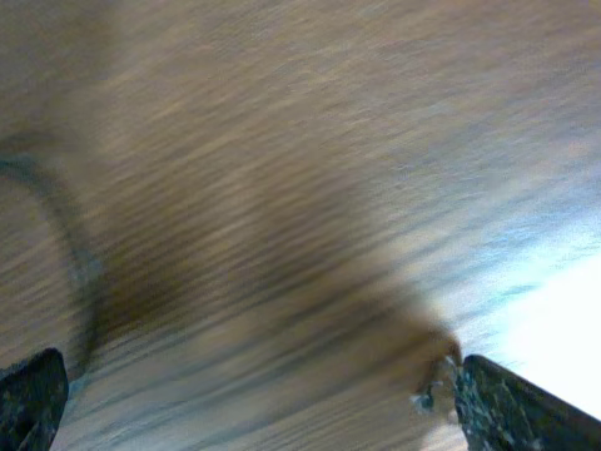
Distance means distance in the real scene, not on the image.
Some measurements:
How far from point (107,69) is point (128,158)? No need to be exact. Answer in a sentence.
The actual distance between point (128,158) and point (107,69) is close to 2 centimetres.
I want to know how far point (442,290) is from the camera. No need to be exact. Answer in a sentence.
From where the picture was taken, point (442,290) is about 10 centimetres away.
Say the depth of point (451,69). No need to be exact. Answer in a sentence.
The distance between the lens and point (451,69) is 10 centimetres.
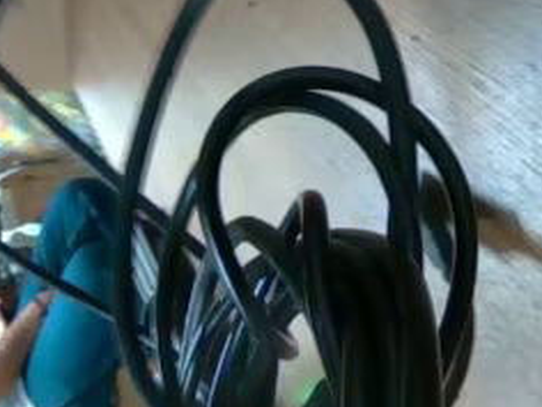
How far from point (520,83) is point (520,166)? No need to be exact. Answer in a sentence.
The actual distance between point (520,166) and point (520,83) is close to 2 centimetres.
I want to know how far point (524,265) is from the camera. No need to be exact. Answer in a sentence.
From where the picture was taken, point (524,265) is about 20 centimetres away.
Say the depth of point (520,166). No need to be exact. Answer in a sentence.
The distance between the lens and point (520,166) is 19 centimetres.
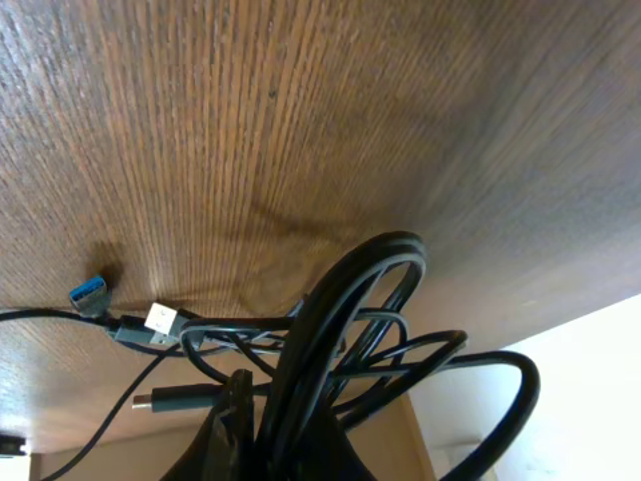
How far from point (557,362) is point (120,238)? No need to be exact. Answer in a sentence.
The actual distance between point (120,238) and point (557,362) is close to 68 centimetres.
I want to know how far point (594,263) is from the camera. No need to be exact. Answer in a sentence.
From where the picture was taken, point (594,263) is about 34 centimetres away.
Say the depth of point (618,356). No need to be exact. Answer in a sentence.
The distance between the lens and point (618,356) is 57 centimetres.
